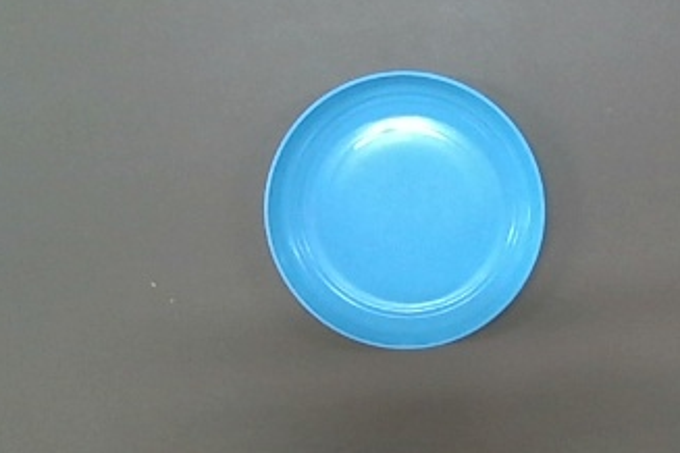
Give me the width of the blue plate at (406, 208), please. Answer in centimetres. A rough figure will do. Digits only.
20
